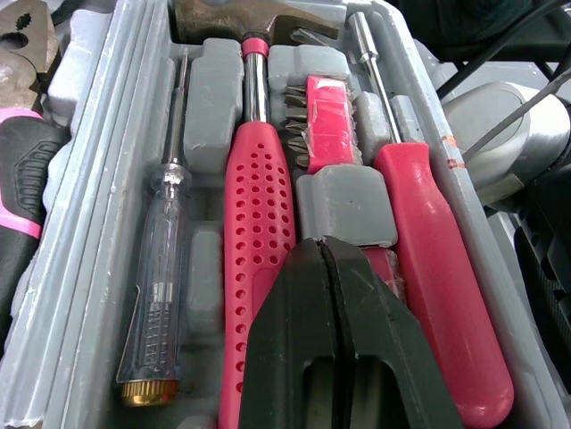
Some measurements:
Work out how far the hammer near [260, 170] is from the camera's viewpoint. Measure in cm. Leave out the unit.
11.1

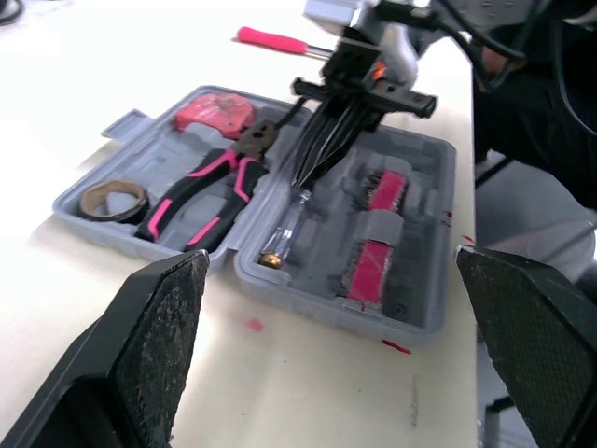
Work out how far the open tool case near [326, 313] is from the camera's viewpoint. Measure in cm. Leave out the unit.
19.3

